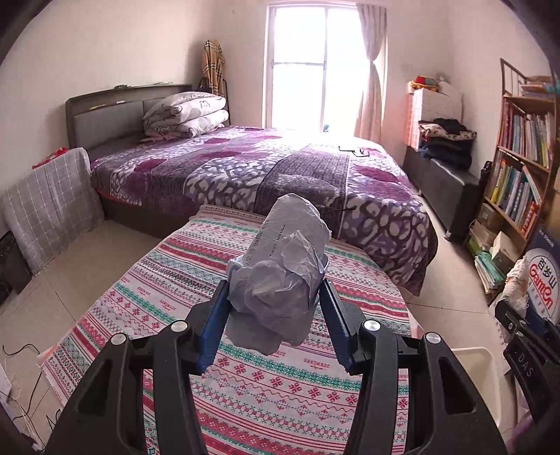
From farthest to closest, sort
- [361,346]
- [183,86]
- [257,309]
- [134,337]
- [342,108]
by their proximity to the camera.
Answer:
[342,108] > [183,86] > [134,337] > [257,309] > [361,346]

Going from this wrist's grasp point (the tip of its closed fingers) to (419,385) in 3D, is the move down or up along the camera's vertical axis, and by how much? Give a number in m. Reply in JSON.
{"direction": "down", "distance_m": 0.018}

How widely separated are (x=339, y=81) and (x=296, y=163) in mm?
2036

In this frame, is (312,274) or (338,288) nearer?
(312,274)

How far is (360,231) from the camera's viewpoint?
569mm

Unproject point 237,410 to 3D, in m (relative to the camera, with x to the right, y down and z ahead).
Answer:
(-0.051, 0.241, 0.213)

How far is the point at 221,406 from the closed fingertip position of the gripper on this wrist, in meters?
0.232

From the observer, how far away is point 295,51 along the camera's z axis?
1.946 m

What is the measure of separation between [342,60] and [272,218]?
273.8cm

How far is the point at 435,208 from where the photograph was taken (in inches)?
48.69

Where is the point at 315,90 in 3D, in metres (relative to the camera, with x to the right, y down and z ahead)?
(0.479, -1.698, 2.162)

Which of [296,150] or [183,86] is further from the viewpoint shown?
[183,86]

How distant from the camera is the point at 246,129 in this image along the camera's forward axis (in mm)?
1846

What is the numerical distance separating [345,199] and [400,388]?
49.0cm

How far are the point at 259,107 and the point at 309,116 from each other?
638 mm

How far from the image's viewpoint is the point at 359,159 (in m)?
0.961

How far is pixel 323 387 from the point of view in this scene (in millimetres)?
246

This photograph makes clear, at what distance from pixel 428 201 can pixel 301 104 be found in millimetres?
1861

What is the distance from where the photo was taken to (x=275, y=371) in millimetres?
269

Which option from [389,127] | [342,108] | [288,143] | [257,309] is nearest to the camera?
[257,309]

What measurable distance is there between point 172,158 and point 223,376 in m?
0.988

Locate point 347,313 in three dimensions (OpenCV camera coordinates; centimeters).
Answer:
(3.0, 3.4, 8.3)

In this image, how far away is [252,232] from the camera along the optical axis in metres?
0.555

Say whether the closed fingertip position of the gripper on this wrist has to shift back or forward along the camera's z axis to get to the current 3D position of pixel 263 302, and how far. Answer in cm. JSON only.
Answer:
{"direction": "back", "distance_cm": 2.9}

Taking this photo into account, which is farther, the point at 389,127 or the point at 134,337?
the point at 389,127

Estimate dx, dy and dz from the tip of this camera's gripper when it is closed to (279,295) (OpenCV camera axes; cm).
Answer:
(0.2, -0.4, -3.0)

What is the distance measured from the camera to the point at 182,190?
2.383 ft
